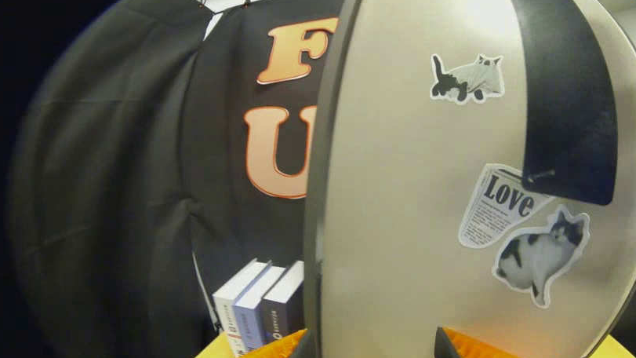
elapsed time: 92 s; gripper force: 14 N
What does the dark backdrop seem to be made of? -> It seems to be made of black fabric.
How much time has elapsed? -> 92 s
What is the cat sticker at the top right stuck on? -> The large silvery panel
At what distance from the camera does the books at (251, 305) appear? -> 0.293 metres.
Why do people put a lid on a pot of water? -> A lid keeps heat in, so the water boils sooner.
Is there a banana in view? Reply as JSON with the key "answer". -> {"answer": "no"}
